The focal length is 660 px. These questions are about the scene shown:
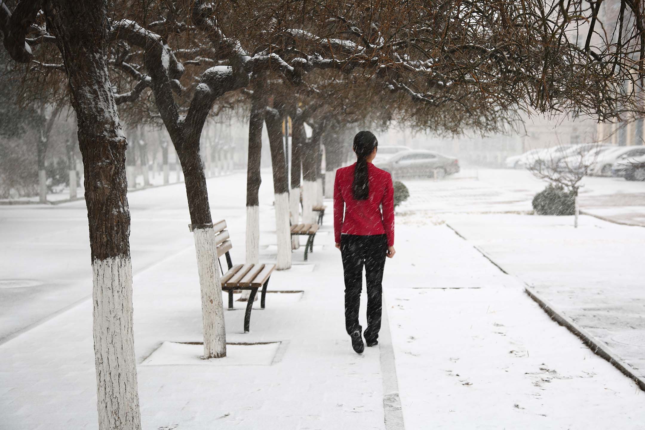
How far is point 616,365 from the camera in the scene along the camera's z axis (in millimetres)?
5590

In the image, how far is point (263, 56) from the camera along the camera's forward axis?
6.12 m

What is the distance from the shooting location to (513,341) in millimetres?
6387

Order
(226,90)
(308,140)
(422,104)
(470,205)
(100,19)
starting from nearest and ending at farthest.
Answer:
(100,19), (226,90), (422,104), (308,140), (470,205)

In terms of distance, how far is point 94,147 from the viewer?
3.47m

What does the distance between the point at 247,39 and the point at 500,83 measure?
2196 mm

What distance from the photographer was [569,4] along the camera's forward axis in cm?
359

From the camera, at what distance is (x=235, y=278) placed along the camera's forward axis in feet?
23.0

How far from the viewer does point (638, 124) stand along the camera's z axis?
4212 cm

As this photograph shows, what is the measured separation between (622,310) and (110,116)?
6.44 metres

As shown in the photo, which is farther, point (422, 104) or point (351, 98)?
point (351, 98)

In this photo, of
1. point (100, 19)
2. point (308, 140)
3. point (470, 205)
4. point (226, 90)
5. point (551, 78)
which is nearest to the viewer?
point (100, 19)

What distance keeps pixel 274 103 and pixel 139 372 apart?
21.9 feet

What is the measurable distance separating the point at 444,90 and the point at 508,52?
4.97ft

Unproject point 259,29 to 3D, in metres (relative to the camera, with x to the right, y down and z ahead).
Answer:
(-0.54, -1.58, 5.61)

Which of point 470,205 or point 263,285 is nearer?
point 263,285

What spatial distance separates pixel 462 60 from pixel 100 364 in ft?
14.4

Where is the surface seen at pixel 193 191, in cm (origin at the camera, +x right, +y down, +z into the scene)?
(-118, -22, 601)

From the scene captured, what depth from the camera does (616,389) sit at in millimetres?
5016

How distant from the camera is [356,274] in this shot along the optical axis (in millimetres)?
5871

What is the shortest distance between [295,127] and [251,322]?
280 inches

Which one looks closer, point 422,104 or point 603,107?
point 603,107

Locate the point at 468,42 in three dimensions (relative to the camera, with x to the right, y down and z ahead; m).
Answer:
(1.38, -1.62, 6.19)
